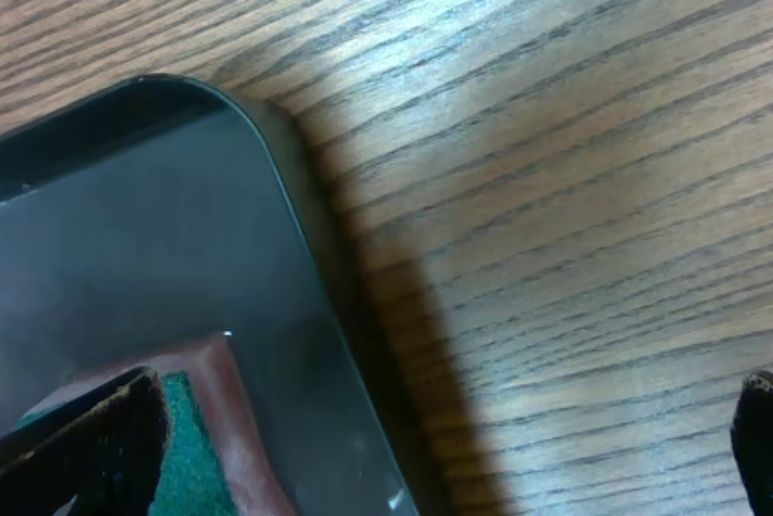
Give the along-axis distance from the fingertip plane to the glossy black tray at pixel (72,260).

8.4 cm

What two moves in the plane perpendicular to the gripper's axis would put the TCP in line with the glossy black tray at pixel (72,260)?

11.7 cm left; 2.6 cm down

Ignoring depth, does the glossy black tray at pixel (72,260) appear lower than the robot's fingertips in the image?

no

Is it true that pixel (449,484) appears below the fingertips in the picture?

yes

